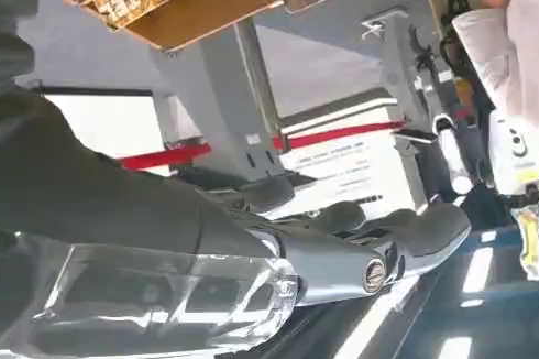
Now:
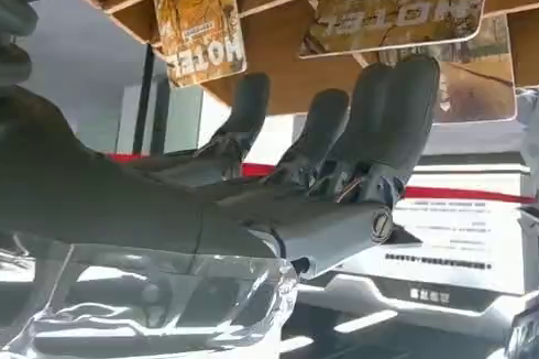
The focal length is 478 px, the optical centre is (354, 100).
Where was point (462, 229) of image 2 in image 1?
[348, 171]
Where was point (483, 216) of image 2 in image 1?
[364, 154]
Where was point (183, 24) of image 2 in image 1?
out of view
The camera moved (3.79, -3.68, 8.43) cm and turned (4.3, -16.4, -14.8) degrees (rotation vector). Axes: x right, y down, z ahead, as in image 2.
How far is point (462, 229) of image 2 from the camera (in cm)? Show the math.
Match in image 1: (348, 171)
Lens distortion: small
Corrected for the turn = (348, 171) rotated by (-4.3, 16.4, 14.8) degrees = (464, 225)
Disparity in y = 225 − 229 = -4 px, too small to triangulate
Estimated depth ≈ 614.5 cm
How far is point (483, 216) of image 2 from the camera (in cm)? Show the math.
Match in image 1: (364, 154)
Lens distortion: small
Corrected for the turn = (364, 154) rotated by (-4.3, 16.4, 14.8) degrees = (485, 213)
Disparity in y = 213 − 216 = -3 px, too small to triangulate
Estimated depth ≈ 603.1 cm
